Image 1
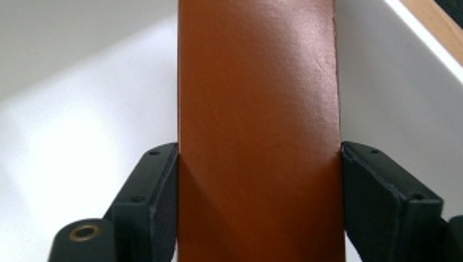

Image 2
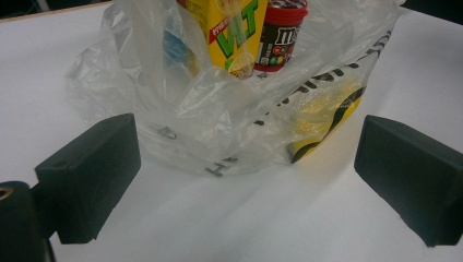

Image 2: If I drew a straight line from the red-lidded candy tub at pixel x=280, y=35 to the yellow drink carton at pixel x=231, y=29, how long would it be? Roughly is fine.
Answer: ~65 mm
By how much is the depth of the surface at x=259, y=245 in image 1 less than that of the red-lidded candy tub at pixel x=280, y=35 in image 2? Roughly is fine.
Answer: 164 mm
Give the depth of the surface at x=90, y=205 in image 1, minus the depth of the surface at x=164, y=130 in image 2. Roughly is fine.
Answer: -35 mm
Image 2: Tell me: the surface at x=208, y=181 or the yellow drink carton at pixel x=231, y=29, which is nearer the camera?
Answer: the surface at x=208, y=181
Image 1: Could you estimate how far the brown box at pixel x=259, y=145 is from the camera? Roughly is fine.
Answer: ~94 mm
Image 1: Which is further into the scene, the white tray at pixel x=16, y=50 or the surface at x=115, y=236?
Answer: the white tray at pixel x=16, y=50
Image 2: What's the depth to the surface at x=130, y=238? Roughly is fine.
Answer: ~146 mm
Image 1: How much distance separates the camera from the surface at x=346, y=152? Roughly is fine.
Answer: ~93 mm
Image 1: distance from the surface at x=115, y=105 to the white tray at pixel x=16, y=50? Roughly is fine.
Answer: ~50 mm
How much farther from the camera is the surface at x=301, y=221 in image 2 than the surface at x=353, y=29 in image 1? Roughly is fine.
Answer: 29 mm
